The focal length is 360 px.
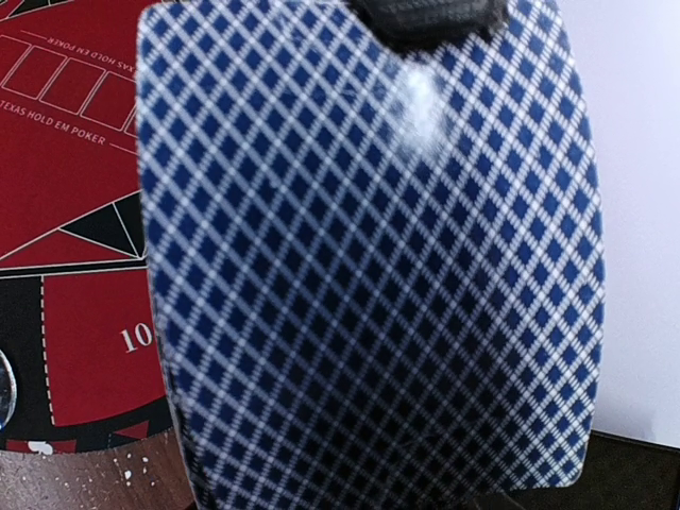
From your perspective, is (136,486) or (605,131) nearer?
(136,486)

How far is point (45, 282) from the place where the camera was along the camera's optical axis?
160 millimetres

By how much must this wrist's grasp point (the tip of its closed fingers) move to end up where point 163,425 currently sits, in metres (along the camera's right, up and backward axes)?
(-0.111, -0.049, -0.088)

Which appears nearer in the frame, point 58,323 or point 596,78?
point 58,323

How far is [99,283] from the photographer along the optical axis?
0.180 metres

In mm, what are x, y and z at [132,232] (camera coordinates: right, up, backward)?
(-134, 12, -200)

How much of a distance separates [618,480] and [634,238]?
0.964 ft

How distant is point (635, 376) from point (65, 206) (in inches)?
25.30

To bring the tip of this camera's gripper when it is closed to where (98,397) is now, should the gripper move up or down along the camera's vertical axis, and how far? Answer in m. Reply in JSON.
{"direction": "down", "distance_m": 0.030}

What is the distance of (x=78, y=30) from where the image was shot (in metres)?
0.196

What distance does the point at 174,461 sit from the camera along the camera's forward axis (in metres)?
0.178

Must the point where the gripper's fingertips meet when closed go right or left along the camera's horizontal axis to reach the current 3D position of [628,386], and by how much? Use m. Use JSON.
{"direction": "right", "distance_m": 0.401}

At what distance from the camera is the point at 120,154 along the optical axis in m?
0.205

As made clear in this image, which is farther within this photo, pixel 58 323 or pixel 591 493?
pixel 591 493

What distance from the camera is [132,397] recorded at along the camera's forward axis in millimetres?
175

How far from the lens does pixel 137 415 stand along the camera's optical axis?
0.568ft

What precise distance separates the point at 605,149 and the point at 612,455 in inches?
14.62

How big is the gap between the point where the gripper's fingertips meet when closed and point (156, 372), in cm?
15.0

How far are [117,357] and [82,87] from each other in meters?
0.190

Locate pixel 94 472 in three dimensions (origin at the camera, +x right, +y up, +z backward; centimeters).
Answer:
(-14.7, -12.9, -14.8)

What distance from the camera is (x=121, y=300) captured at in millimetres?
187

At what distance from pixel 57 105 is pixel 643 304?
2.087 ft

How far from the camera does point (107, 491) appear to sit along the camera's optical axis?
0.149 metres

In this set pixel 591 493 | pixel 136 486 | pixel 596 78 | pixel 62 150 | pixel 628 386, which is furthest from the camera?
pixel 628 386

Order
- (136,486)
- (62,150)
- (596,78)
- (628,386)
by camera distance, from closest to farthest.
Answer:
1. (136,486)
2. (62,150)
3. (596,78)
4. (628,386)

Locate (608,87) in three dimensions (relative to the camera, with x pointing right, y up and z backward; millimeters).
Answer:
(329, 206, -336)

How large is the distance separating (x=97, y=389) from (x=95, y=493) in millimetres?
67
